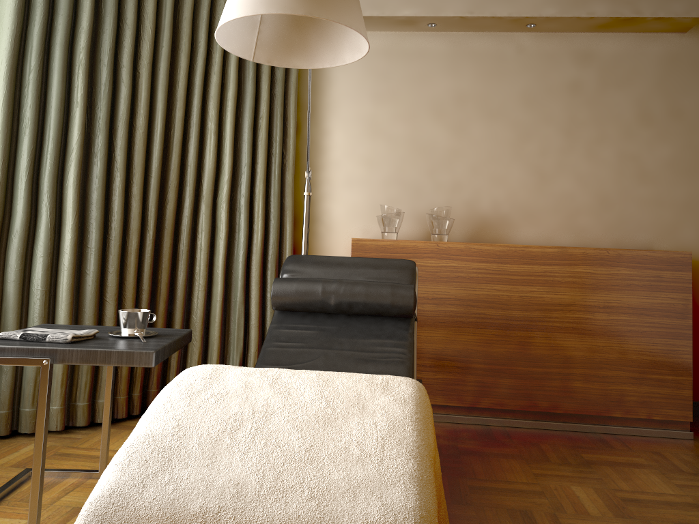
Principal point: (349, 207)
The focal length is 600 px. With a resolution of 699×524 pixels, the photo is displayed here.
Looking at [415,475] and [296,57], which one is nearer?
[415,475]

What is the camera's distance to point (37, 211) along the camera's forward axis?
8.43 feet

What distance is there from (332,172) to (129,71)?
4.22 feet

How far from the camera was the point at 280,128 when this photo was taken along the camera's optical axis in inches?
132

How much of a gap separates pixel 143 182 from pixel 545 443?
2.21 m

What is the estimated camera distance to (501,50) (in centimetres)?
356

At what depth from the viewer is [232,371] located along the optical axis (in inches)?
56.8

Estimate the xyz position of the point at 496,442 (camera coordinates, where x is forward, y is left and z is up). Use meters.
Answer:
(2.70, -0.66, -1.05)

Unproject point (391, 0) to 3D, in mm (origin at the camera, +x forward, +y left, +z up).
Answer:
(3415, -238, 1175)

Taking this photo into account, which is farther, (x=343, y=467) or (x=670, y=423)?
(x=670, y=423)

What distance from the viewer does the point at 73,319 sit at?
2.66 metres

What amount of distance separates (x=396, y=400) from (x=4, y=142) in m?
2.04

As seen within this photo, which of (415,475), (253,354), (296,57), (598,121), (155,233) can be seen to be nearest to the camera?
(415,475)

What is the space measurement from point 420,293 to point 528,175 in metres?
1.01

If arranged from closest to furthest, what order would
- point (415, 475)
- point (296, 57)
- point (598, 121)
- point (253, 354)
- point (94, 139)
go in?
point (415, 475)
point (296, 57)
point (94, 139)
point (253, 354)
point (598, 121)

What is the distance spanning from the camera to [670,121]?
11.3 feet

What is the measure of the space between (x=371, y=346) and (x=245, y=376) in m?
0.89

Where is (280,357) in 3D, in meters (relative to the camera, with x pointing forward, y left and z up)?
(2.18, 0.25, -0.54)

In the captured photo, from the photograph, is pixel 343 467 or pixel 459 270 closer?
pixel 343 467

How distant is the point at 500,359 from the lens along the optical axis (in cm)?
299

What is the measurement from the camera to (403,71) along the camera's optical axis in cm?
361

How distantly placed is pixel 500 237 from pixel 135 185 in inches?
78.7

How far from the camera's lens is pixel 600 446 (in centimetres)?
270
